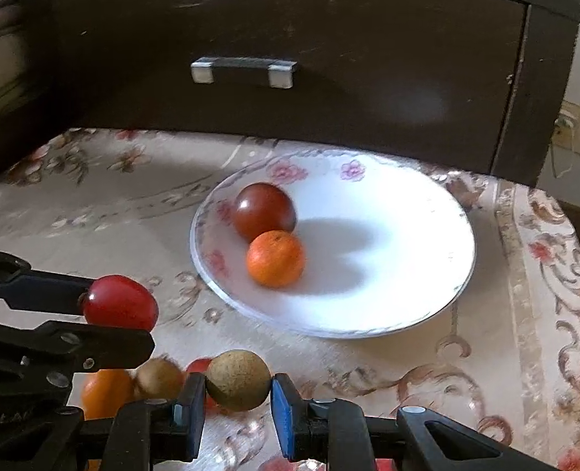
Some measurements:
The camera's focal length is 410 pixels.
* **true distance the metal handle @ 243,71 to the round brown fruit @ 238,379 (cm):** 28
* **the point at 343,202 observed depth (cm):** 32
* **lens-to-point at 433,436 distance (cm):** 8
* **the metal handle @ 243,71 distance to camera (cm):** 33
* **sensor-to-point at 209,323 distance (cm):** 24
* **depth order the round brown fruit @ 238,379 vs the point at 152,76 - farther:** point at 152,76
